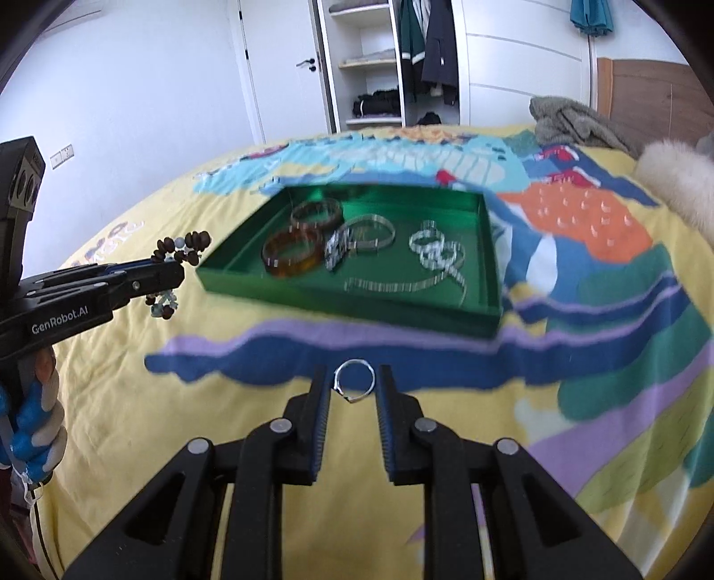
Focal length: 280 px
is there a green tray here
Write 1 for yes and 0 for no.
1
How far would I have to move to get from the surface at (147, 323) to the surface at (265, 362) in a straight line? Report lengths in cm. Leave out the unit.
19.9
Given the bedspread seen at (350, 461) and the surface at (242, 275), return the one farther from the camera. Not visible? Then just say not visible.
surface at (242, 275)
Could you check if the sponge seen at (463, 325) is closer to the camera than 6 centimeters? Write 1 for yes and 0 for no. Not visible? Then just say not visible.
not visible
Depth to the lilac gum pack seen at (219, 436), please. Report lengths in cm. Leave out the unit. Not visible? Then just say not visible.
not visible
